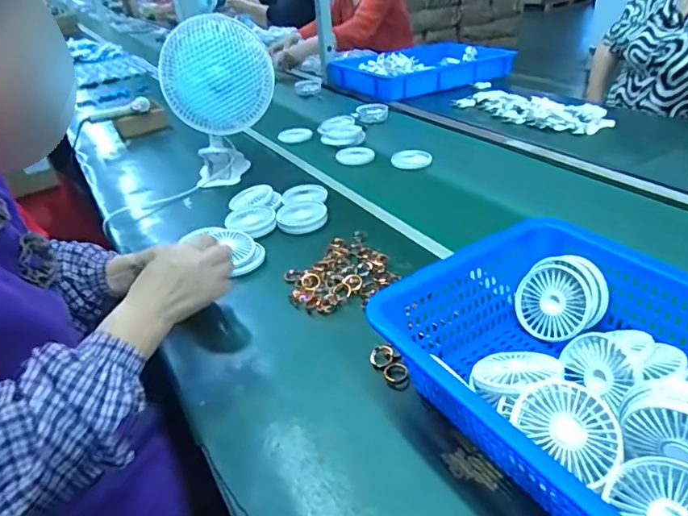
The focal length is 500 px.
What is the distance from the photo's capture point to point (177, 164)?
136.8 centimetres

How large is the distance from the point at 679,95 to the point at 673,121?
61 millimetres

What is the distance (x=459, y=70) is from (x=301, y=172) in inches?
27.77

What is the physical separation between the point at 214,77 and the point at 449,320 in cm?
73.0

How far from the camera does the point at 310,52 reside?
75.32 inches

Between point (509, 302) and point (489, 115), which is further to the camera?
point (489, 115)

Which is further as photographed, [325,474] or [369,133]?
[369,133]

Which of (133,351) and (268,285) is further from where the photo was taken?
(268,285)

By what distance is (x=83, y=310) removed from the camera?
0.78 meters

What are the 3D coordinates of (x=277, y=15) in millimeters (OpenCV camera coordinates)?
(-346, -1278, 2647)

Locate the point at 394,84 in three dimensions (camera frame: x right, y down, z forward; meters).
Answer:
(0.153, -0.526, 1.500)

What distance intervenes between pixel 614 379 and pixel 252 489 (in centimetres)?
36.0

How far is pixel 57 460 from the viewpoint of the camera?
0.45m

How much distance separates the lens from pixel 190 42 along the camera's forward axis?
961 mm

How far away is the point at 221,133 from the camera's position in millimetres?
1102

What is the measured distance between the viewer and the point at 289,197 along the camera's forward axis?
0.96 meters

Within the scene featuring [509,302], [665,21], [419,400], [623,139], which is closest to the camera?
[419,400]

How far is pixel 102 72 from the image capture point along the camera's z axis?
2194mm

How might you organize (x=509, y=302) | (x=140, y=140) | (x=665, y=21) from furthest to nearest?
(x=140, y=140) > (x=665, y=21) > (x=509, y=302)

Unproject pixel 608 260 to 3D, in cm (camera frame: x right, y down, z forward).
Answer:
(29.9, 0.2, 54.7)

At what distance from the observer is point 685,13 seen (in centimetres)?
114.0

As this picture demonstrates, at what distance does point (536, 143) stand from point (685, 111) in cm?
40.8

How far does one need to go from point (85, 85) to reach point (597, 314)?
2176mm
